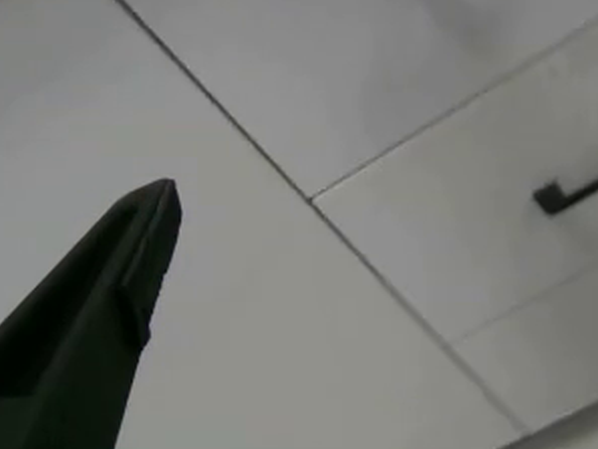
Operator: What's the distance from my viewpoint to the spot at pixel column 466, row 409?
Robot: ~61.3 centimetres
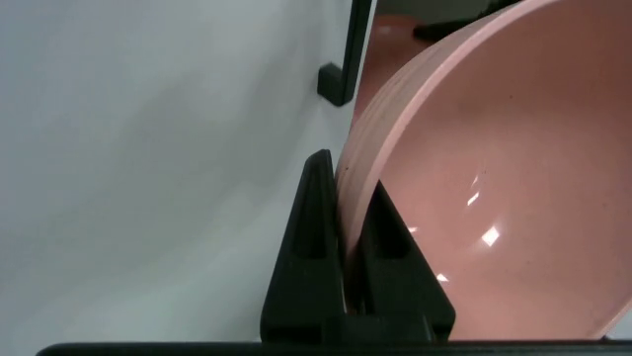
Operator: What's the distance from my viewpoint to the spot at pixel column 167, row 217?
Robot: ~16.5 centimetres
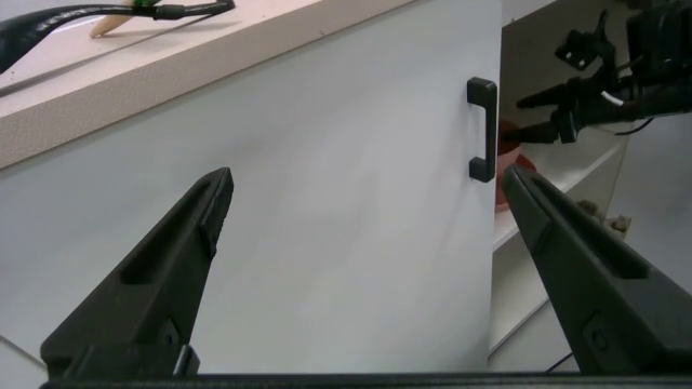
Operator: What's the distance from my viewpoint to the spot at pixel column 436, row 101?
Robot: ~26.0 centimetres
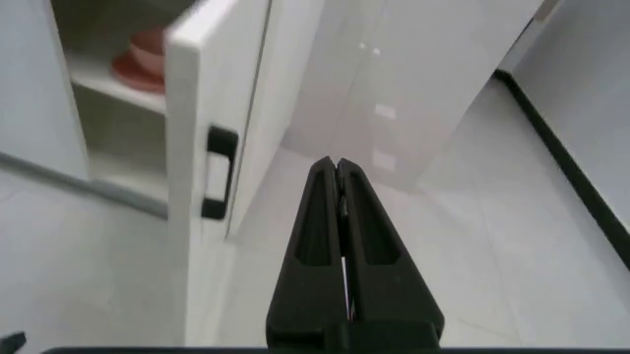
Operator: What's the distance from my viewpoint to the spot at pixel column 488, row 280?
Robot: ~107.7 centimetres
